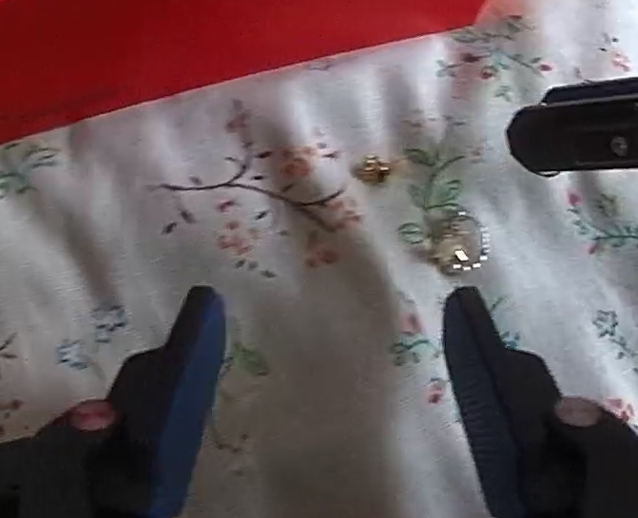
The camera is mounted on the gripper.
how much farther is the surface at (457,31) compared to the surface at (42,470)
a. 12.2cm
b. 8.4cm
a
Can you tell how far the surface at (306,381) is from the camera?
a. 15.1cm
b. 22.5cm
a
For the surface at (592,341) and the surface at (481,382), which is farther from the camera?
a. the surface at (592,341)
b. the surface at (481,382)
a
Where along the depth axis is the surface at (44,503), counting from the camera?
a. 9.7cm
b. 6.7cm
b
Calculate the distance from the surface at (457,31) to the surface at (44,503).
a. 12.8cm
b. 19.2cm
b
